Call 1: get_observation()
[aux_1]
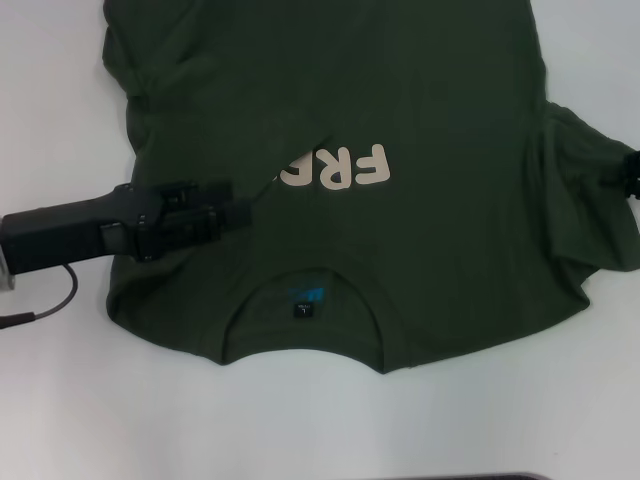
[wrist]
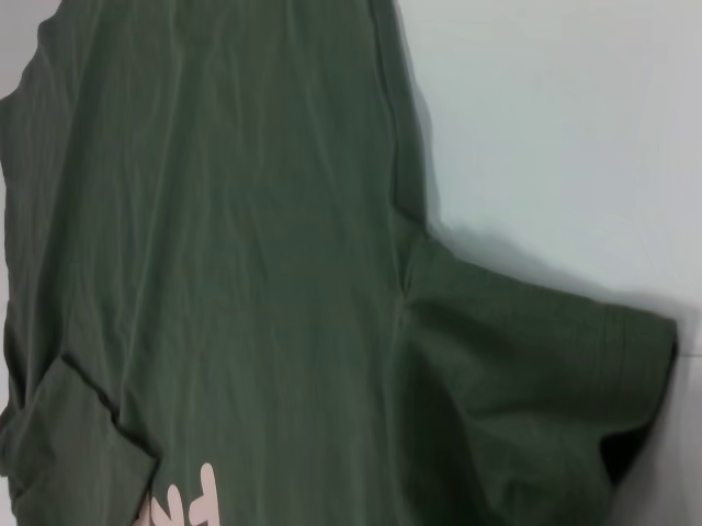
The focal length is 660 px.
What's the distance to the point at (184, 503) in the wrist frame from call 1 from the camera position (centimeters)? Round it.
Roughly 36 cm.
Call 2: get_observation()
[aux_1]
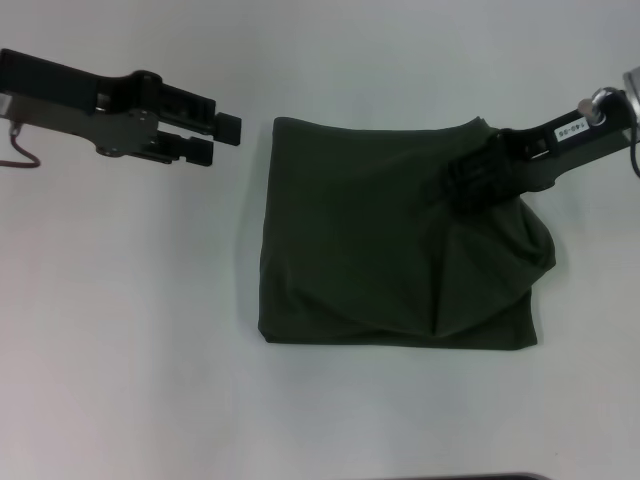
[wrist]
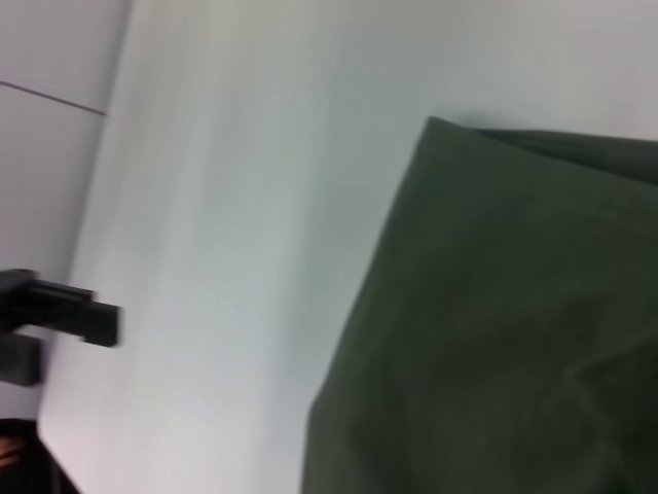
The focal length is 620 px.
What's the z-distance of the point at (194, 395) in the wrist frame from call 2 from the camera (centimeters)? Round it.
Roughly 50 cm.
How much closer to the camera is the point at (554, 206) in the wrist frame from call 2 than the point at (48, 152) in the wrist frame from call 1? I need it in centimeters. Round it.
32 cm.
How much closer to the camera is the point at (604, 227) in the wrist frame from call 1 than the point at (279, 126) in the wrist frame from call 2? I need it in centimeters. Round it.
27 cm.
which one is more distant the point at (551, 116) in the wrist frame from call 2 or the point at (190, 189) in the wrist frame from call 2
The point at (190, 189) in the wrist frame from call 2.
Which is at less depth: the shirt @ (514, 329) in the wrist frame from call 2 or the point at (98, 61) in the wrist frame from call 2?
The shirt @ (514, 329) in the wrist frame from call 2.
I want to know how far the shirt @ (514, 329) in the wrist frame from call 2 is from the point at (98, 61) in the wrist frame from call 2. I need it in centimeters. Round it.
Roughly 70 cm.
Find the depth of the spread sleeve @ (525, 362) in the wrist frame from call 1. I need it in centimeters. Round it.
Roughly 21 cm.
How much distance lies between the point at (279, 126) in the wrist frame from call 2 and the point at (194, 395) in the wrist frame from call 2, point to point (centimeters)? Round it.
Roughly 22 cm.
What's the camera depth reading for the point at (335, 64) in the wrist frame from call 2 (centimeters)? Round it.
Roughly 43 cm.
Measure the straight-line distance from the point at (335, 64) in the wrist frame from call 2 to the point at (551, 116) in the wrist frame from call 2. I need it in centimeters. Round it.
Roughly 18 cm.
